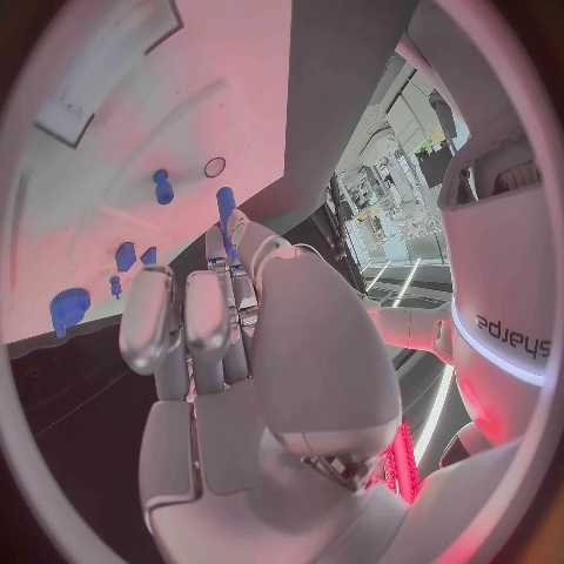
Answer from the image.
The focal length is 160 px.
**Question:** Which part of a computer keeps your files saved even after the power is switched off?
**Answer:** The storage drive

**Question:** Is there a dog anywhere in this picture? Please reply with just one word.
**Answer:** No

**Question:** Please tell me the depth of the short blue pin at (x=162, y=183) as seen from the camera. Use meters. Digits only.
**Answer:** 0.092

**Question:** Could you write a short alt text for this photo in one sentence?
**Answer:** A robotic hand holds a blue piece beside a pale tabletop scattered with other blue parts, seen through a round wide-angle lens.

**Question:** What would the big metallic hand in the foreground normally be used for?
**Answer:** It is normally used for gripping and handling objects.

